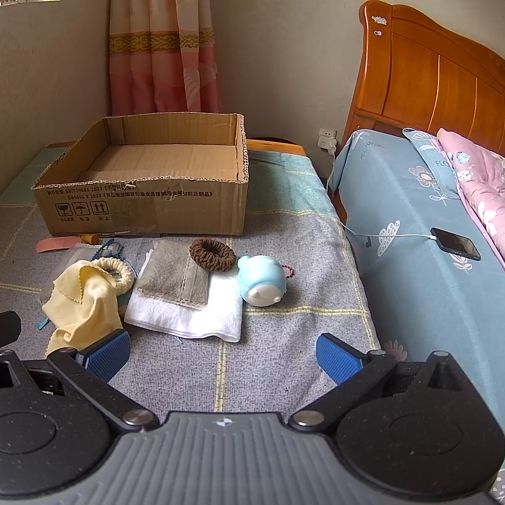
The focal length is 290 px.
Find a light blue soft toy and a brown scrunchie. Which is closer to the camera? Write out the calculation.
Light blue soft toy: at (260, 274), depth ≈ 25.6 cm
Brown scrunchie: at (209, 253), depth ≈ 28.6 cm
Comparison: 25.6 < 28.6
Closer: light blue soft toy
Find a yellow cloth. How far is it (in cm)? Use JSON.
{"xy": [81, 307], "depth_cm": 24.6}
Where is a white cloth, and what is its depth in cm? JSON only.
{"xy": [219, 319], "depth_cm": 25.7}
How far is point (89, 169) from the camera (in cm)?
41.7
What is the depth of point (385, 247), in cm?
74.7
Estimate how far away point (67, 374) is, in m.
0.070
